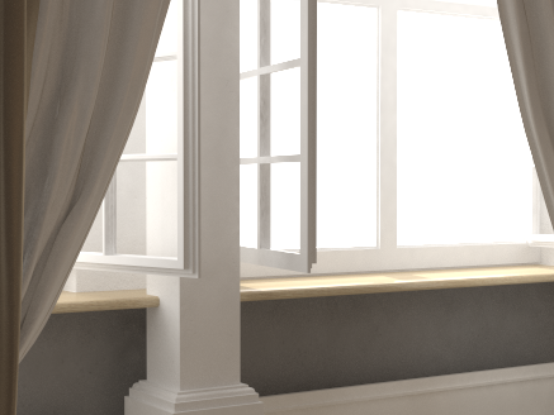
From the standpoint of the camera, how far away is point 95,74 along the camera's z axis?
2565 millimetres

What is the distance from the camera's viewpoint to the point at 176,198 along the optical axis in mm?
3145

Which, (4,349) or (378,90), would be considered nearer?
(4,349)

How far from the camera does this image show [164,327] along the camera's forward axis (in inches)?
127

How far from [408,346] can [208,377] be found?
112 cm

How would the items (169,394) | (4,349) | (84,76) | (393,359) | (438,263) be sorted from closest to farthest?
(4,349) < (84,76) < (169,394) < (393,359) < (438,263)

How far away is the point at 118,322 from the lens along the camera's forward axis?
3.44 m

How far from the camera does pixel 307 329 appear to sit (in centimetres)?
384

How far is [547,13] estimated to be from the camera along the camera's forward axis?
3396 millimetres

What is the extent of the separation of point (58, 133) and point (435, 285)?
171 centimetres

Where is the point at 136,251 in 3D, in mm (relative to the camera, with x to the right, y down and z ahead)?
(-437, 136, 3466)

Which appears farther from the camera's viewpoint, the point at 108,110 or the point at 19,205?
the point at 108,110

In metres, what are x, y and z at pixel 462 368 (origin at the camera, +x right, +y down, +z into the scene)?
(0.69, 0.61, 4.24)

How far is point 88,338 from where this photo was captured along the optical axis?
133 inches

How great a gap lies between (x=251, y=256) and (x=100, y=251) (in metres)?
0.47

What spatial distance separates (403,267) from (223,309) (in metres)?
1.17

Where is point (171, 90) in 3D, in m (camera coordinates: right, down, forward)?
(-0.30, -0.33, 3.16)

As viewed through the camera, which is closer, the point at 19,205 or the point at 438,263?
the point at 19,205

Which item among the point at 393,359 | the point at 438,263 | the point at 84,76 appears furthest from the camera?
the point at 438,263

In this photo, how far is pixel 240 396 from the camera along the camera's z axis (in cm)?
321

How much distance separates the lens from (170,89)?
10.4 ft

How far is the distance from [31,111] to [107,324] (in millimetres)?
1080

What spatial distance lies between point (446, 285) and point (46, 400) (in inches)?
55.6
